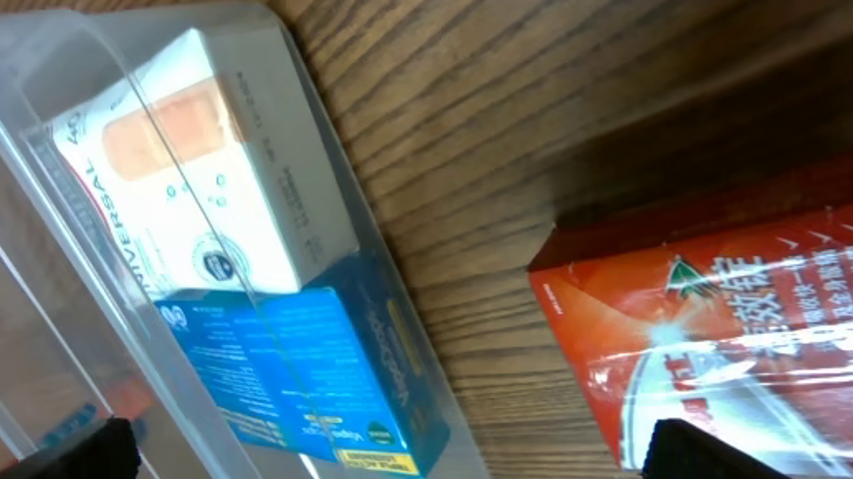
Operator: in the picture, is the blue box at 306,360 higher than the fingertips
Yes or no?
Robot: Yes
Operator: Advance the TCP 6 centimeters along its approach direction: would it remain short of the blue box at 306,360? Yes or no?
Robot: Yes
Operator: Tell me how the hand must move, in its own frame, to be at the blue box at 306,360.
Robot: 2.7 centimeters to the left, 4.1 centimeters down, 8.3 centimeters forward
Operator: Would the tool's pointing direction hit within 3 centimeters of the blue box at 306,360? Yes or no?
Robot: No
